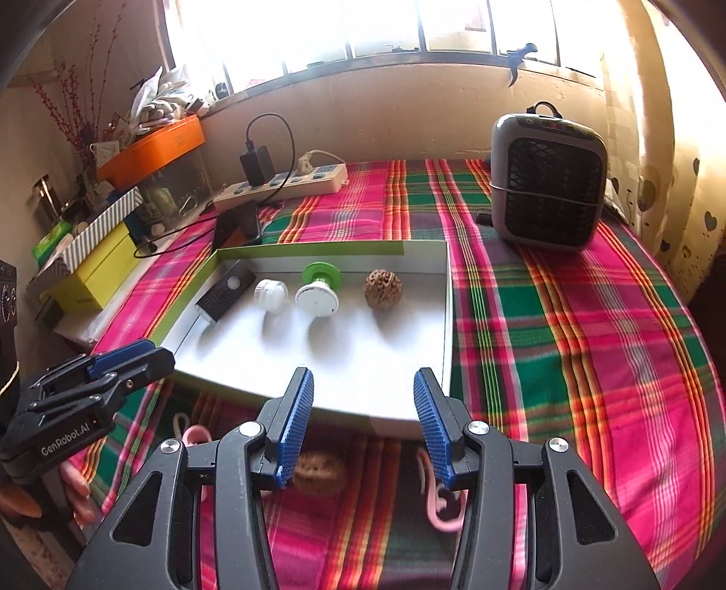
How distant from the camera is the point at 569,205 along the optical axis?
0.620ft

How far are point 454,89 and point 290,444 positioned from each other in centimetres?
57.7

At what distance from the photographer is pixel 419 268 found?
0.238 metres

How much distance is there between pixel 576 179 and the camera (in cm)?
17.2

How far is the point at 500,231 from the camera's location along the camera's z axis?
249 millimetres

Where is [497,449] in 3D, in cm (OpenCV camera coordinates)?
(3.9, 4.1, 6.5)

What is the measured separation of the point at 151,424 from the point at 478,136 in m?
0.658

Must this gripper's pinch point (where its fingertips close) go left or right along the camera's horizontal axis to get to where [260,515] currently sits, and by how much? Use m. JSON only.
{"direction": "left", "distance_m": 0.025}

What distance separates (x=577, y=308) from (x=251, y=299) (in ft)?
0.988

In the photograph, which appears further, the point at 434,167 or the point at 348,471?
the point at 434,167

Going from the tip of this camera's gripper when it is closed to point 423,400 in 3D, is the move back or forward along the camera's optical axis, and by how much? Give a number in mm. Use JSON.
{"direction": "back", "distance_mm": 30}

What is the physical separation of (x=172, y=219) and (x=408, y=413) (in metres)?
0.600

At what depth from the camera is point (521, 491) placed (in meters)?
0.109

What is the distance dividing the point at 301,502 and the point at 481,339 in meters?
0.161

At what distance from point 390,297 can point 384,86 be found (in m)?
0.454

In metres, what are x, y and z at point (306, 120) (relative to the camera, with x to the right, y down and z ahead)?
(-0.113, -0.379, 0.476)

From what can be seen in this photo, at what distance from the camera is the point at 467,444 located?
2.85 inches

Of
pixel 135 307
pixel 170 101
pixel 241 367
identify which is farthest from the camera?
pixel 170 101

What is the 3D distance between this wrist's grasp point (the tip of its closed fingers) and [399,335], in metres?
0.078

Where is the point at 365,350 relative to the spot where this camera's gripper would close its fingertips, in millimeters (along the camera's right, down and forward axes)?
(2, -3, 68)

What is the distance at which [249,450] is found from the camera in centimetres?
6.8

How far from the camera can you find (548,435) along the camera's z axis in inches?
4.99

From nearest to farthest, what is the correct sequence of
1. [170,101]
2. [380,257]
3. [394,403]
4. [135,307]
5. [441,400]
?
[441,400], [394,403], [380,257], [135,307], [170,101]

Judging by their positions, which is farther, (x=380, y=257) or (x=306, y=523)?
(x=380, y=257)

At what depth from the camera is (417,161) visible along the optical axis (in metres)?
0.465

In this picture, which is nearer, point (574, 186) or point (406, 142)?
point (574, 186)

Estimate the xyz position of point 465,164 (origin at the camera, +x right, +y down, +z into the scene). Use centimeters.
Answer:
(18.9, -25.3, 43.5)
